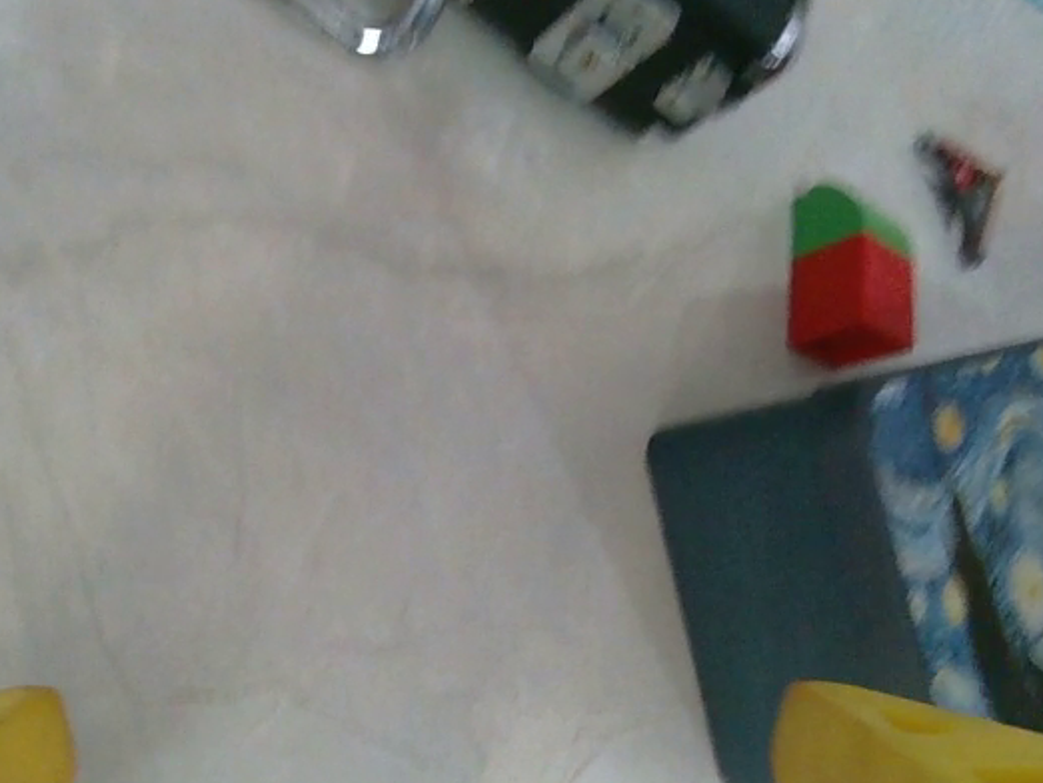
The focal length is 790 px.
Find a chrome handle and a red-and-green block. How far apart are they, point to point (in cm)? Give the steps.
Chrome handle: at (378, 34), depth ~ 22.4 cm
Red-and-green block: at (854, 258), depth ~ 29.0 cm
Offset across the image ~ 18.1 cm
Depth offset = 29.0 - 22.4 = 6.6 cm
Total distance = sqrt(offset across the image**2 + depth offset**2) = sqrt(18.1**2 + 6.6**2) = 19.3 cm
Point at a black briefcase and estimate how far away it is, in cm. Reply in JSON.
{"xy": [646, 34], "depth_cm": 22.8}
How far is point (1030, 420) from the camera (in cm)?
23.4
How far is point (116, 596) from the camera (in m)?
0.174
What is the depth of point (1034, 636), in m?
0.215
